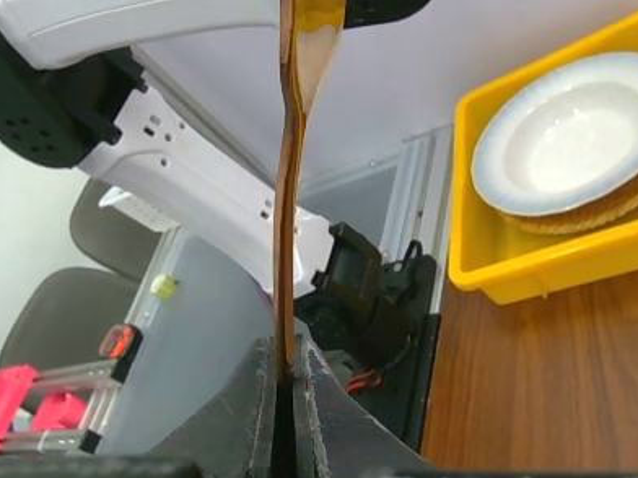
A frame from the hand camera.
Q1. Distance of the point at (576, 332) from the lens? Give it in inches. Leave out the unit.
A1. 20.1

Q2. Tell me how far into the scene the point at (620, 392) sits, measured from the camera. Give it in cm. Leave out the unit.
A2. 45.8

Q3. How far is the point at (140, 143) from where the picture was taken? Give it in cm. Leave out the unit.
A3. 42.4

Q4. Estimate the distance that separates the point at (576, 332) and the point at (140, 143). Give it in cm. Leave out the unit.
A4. 36.1

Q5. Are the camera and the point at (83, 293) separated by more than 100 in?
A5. no

